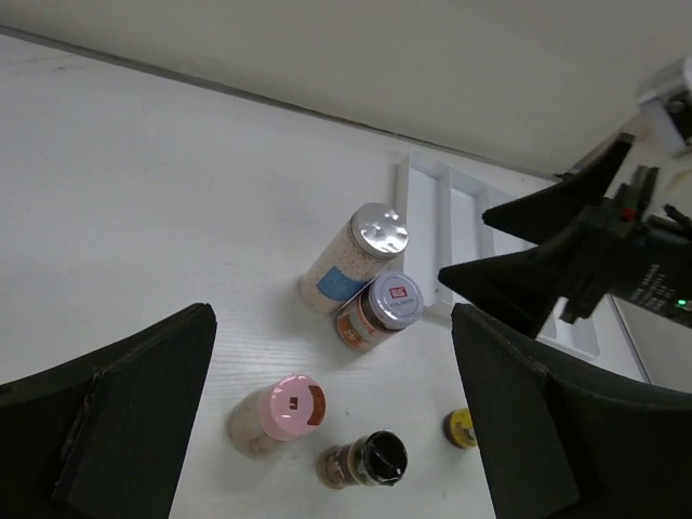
Prompt: Compared with the surface at [364, 57], is the surface at [90, 301] closer to the camera?
Response: yes

Prompt: Compared with the surface at [62, 436], is the surface at [57, 316] closer to the camera?
Response: no

Prompt: Compared with the surface at [604, 359], is the surface at [12, 222] closer to the camera?
Response: yes

Prompt: Measure the straight-line distance from the surface at [12, 222] to the surface at [90, 301]. Round it. Tell me briefly.
Response: That's roughly 4 in.

Prompt: Estimate the camera's range to the surface at [453, 84]. Round it. Tell me briefly.
Response: Roughly 26 in.

